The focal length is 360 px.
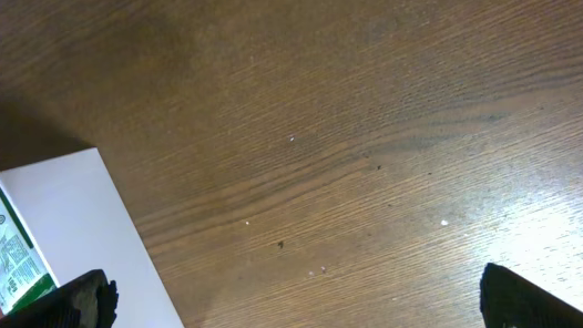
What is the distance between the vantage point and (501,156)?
0.261 m

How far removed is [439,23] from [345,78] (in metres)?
0.073

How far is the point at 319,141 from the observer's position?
0.883ft

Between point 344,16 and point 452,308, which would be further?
point 452,308

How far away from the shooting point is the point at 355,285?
291mm

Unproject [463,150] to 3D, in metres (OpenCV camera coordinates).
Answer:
(0.125, -0.010, 0.262)

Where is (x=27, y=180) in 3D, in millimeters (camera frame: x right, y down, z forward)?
(-158, 10, 209)

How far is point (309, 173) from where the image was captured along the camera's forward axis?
0.902 ft

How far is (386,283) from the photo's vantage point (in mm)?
289

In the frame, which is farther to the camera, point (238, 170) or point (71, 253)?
point (238, 170)

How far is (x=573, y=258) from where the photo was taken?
27.3 cm

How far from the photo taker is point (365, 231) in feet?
0.921

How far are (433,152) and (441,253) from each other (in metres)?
0.080

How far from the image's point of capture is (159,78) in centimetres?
26.9

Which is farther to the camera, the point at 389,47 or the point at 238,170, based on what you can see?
the point at 238,170

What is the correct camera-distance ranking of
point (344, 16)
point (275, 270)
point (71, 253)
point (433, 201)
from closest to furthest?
point (71, 253), point (344, 16), point (433, 201), point (275, 270)

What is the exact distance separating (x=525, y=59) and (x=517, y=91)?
2.2 centimetres

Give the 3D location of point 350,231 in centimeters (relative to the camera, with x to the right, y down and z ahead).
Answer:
(4.6, 5.2, 28.2)

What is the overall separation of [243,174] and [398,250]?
0.134 m

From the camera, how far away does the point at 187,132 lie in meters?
0.276

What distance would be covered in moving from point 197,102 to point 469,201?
0.709ft

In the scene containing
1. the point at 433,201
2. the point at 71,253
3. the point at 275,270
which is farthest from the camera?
the point at 275,270

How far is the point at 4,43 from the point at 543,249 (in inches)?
17.49
